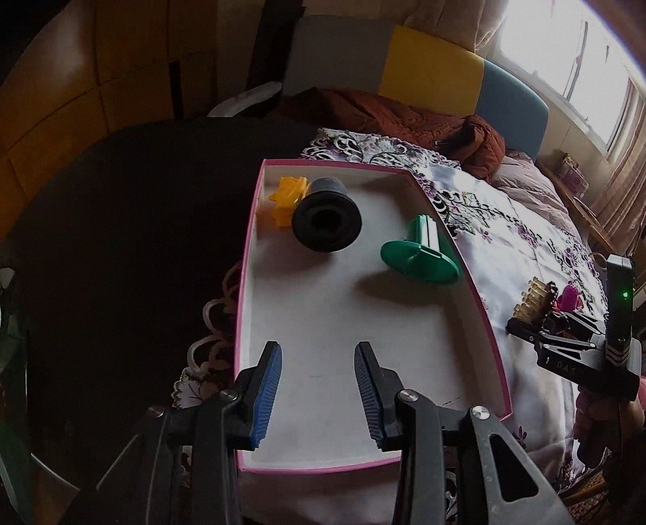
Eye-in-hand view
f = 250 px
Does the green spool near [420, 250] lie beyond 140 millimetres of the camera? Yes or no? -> yes
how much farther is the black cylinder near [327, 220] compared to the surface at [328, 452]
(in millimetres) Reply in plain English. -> Something like 72 millimetres.
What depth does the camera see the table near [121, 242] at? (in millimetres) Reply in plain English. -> The table near [121, 242] sits about 209 millimetres away.
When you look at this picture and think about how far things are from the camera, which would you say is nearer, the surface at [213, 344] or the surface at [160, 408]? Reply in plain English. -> The surface at [160, 408] is nearer the lens.
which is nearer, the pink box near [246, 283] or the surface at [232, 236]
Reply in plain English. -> That's the pink box near [246, 283].
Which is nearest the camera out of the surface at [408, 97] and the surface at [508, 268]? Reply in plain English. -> It's the surface at [508, 268].
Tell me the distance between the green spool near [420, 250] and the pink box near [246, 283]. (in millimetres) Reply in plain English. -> Estimated: 137 millimetres.
